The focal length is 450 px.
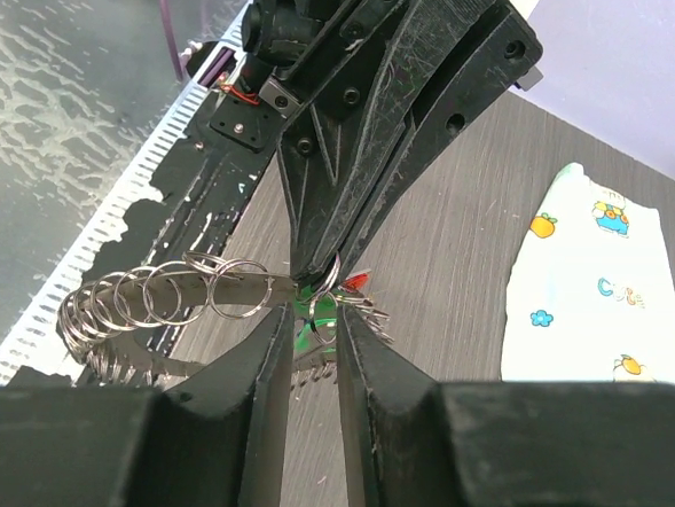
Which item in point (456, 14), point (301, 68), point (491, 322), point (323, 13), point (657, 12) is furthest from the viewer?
point (657, 12)

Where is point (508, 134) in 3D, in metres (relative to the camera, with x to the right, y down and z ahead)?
(0.264, -0.183, 0.706)

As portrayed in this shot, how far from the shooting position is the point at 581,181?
2.247 feet

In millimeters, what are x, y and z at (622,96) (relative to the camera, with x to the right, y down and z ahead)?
(469, -257, 756)

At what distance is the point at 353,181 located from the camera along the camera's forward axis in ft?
0.514

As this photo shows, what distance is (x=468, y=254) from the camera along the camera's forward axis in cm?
58.1

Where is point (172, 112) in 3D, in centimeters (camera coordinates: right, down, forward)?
(-19.3, -16.4, 52.0)

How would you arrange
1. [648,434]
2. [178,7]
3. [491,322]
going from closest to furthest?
1. [648,434]
2. [491,322]
3. [178,7]

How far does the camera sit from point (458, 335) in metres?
0.526

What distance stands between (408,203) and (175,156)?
28.8cm

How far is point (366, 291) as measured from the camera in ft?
1.673

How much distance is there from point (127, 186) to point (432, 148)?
1.285 ft

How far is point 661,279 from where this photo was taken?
66.9cm

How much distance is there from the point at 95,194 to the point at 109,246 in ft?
0.196

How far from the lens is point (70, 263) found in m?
0.415

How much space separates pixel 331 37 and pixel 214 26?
0.487 metres

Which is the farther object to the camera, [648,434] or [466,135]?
[466,135]

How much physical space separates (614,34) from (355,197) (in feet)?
2.394

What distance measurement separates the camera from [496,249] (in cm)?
60.0

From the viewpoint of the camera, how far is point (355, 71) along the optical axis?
0.179 metres

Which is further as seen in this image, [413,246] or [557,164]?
[557,164]

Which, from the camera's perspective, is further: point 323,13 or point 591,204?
point 591,204

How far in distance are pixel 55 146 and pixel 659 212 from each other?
0.869 m
